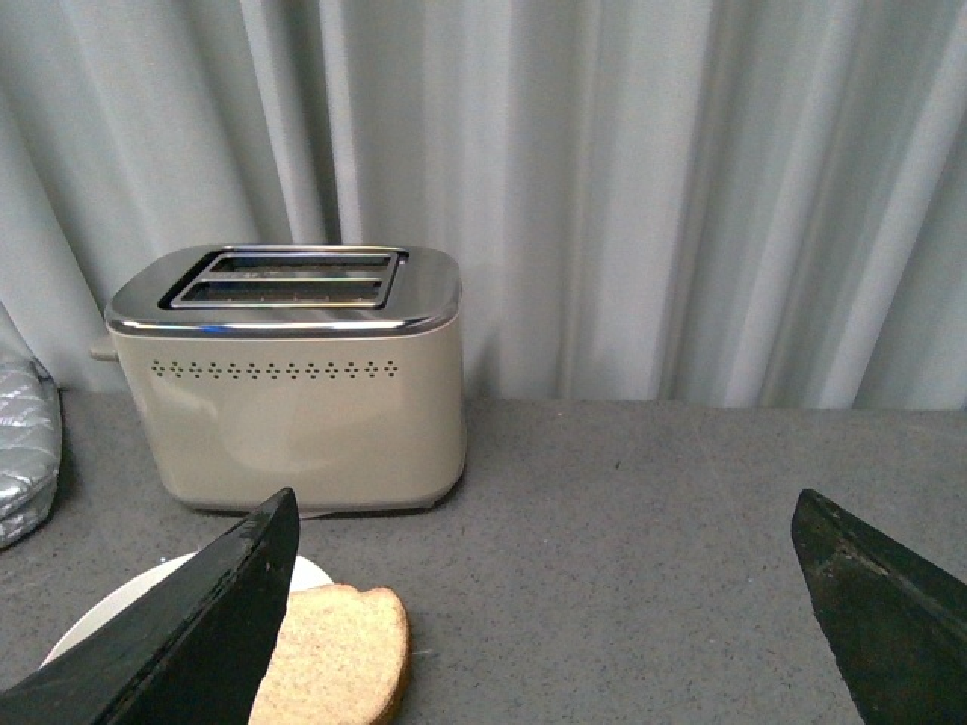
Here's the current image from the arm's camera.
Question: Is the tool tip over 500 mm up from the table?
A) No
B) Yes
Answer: A)

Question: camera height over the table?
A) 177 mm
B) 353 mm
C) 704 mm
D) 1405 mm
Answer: B)

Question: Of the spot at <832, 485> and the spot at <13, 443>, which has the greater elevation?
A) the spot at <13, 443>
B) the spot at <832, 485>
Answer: A)

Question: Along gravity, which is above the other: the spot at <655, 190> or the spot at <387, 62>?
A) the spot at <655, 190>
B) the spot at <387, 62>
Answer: B)

